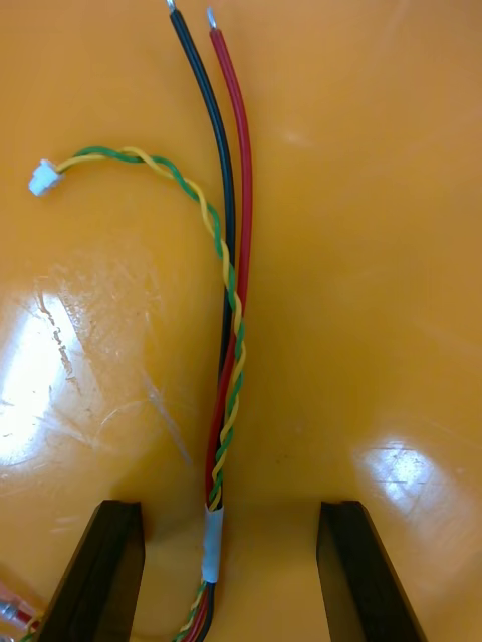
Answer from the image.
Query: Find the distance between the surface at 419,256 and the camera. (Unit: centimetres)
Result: 7.8
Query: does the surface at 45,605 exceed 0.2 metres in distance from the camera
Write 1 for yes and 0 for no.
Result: 0
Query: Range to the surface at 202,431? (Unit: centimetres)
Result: 9.3
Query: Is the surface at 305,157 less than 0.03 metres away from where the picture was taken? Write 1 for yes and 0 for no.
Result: 0
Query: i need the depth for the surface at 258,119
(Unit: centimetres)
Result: 7.1
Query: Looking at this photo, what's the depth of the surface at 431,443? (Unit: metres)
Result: 0.092
